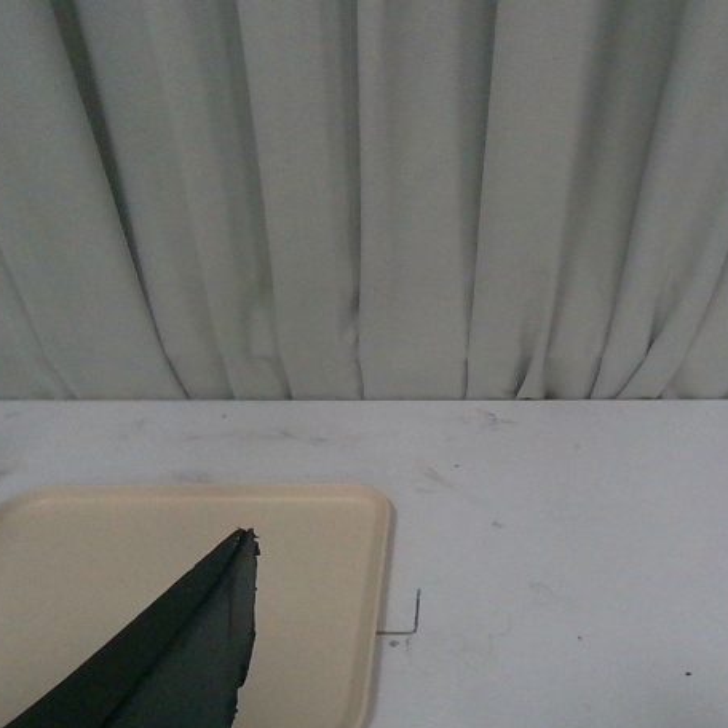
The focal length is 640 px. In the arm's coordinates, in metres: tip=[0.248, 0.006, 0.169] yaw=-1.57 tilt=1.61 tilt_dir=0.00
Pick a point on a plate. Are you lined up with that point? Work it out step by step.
Plate: pixel (134, 559)
Where the gripper would land if it went straight down: below the picture
Gap right in the picture ≈ -0.230 m
Gap up in the picture ≈ 0.267 m
Picture right, in the arm's axes = (cos(yaw), sin(yaw)) = (cos(-1.57), sin(-1.57)) = (0.001, -1.000)
Picture up, in the arm's axes = (-sin(yaw), cos(yaw)) = (1.000, 0.001)
Move = gap right · picture right + gap up · picture up = -0.230 · (0.001, -1.000) + 0.267 · (1.000, 0.001) = (0.267, 0.230) m
Target = tip + move = (0.248, 0.006) + (0.267, 0.230) = (0.515, 0.236) m
Length of the move = √(0.267² + 0.230²) = 0.352 m
Lined up (within 0.02 m)? 0.352 ≥ 0.02, so no
